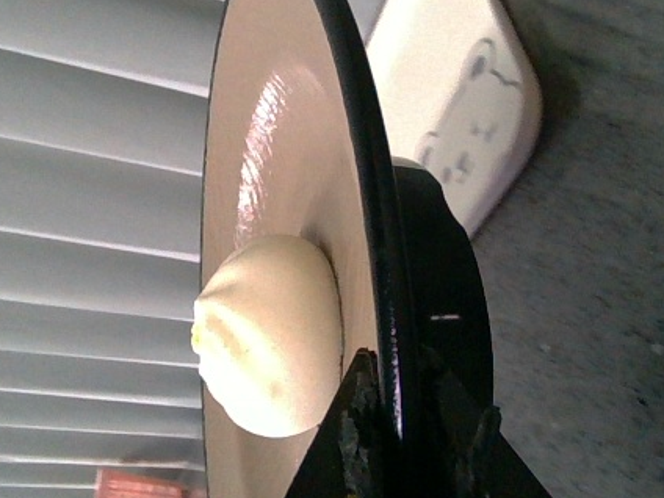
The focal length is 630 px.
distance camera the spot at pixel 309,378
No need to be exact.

154mm

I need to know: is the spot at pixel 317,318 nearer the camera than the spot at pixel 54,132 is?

yes

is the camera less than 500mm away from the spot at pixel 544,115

yes

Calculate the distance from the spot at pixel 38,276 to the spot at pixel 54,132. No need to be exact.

258mm

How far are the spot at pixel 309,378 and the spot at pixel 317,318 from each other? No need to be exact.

15mm

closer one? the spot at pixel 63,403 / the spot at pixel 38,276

the spot at pixel 38,276

